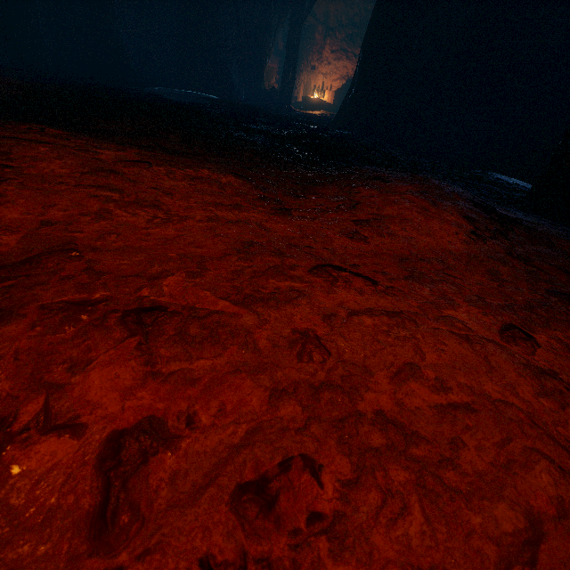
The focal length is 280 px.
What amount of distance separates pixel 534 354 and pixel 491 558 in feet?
2.64

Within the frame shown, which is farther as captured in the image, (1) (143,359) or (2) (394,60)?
(2) (394,60)

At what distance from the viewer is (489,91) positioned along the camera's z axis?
19.1 ft

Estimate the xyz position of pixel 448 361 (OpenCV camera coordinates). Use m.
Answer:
(0.49, 0.23, 0.86)

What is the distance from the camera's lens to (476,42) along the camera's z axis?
5.52 meters

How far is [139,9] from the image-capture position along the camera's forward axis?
835cm

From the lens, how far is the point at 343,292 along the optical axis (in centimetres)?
112

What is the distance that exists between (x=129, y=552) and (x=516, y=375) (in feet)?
3.39

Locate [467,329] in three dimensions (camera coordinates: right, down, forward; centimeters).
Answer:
(66, 16, 103)

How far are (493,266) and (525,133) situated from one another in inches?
225

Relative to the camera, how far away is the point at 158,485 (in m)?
0.52

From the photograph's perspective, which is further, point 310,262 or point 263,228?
point 263,228

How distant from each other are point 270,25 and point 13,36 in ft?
26.4

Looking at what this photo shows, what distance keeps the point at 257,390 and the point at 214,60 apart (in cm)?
1163

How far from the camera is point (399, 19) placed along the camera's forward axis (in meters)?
6.01

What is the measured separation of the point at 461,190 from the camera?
2857 mm

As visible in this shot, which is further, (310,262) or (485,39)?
(485,39)

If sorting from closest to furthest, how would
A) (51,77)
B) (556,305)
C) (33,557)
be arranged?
(33,557)
(556,305)
(51,77)

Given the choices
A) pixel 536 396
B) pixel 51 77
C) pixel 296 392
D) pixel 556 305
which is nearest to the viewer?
pixel 296 392

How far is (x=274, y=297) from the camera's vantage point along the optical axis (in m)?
1.00

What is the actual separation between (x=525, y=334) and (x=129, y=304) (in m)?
1.47

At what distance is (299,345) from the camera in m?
0.82

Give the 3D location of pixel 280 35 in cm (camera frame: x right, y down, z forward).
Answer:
(-22, -1392, 1588)
